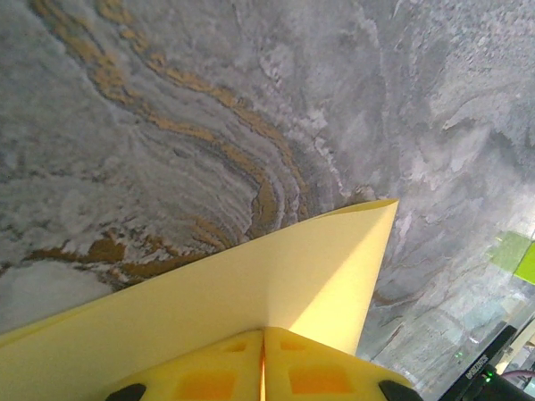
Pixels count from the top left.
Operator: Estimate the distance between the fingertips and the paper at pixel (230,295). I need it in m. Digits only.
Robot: 0.026
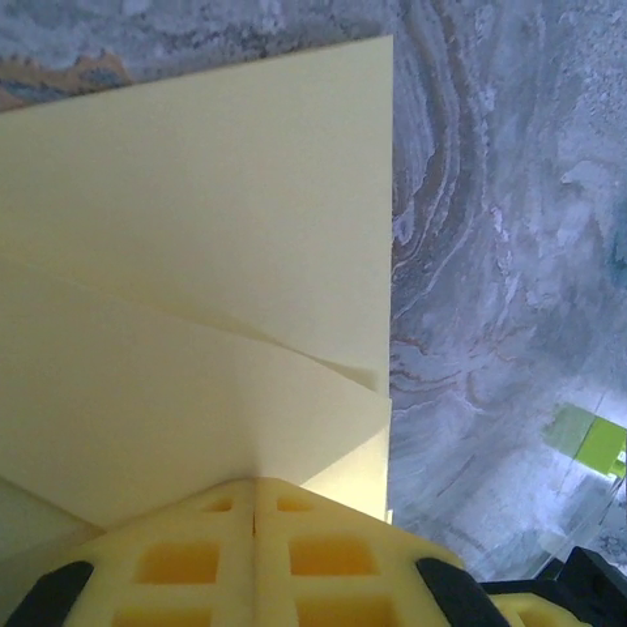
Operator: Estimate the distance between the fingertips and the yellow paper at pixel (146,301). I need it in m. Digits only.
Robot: 0.047
